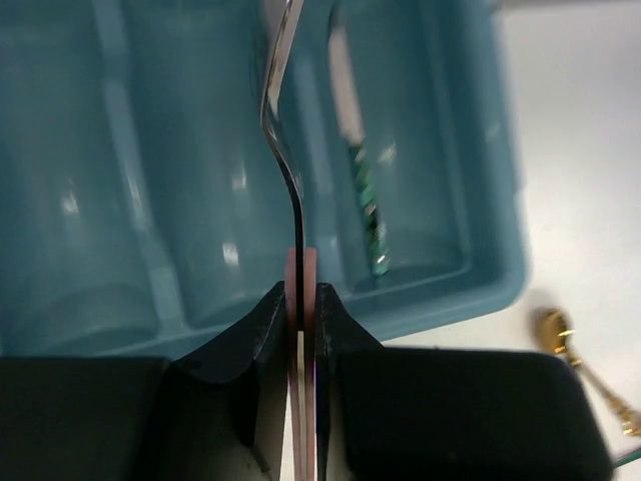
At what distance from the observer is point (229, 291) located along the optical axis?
1.058 ft

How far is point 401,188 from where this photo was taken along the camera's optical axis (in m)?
0.342

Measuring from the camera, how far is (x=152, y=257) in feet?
0.861

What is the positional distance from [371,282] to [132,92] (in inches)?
8.89

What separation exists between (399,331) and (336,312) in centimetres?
17.0

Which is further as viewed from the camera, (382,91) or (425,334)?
(425,334)

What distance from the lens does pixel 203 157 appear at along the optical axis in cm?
31.4

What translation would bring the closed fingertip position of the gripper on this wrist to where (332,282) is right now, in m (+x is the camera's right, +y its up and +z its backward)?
(0.017, -0.009, -0.143)

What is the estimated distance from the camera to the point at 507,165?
271 mm

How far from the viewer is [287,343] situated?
0.122m

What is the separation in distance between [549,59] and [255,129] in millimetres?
298

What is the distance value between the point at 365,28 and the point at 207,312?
0.885ft

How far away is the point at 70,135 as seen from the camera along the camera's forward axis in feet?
0.976

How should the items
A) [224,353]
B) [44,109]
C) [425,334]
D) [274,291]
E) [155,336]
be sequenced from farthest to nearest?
[425,334], [44,109], [155,336], [274,291], [224,353]

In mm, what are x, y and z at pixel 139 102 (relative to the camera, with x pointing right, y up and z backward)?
(-122, 99, -266)

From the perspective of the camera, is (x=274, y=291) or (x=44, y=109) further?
(x=44, y=109)

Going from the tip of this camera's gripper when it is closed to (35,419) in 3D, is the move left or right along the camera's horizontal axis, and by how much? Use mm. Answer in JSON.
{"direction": "left", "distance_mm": 17}

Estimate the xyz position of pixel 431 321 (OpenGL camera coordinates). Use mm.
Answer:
(79, -51, -269)

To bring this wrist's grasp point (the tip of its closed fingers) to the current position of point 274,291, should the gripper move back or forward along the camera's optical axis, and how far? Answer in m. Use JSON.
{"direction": "back", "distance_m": 0.019}

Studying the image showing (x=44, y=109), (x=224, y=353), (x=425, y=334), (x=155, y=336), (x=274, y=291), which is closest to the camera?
(x=224, y=353)

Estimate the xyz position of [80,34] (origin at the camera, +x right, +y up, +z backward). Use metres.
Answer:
(-0.174, 0.157, -0.285)

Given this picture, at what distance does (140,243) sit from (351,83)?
0.698 ft

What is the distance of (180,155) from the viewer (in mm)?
307

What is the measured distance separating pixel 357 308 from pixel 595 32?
1.230 feet

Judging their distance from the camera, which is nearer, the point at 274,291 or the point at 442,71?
the point at 274,291

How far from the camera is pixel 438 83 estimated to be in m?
0.302

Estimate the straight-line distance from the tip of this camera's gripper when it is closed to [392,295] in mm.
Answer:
159
